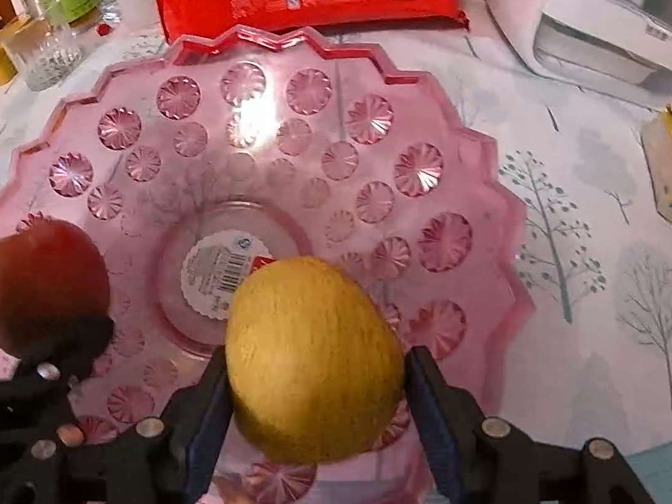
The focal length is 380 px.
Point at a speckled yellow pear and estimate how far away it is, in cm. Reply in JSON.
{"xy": [314, 361], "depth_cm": 9.0}
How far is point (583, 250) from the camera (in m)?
0.213
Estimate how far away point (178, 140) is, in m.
0.224
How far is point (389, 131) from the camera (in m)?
0.199
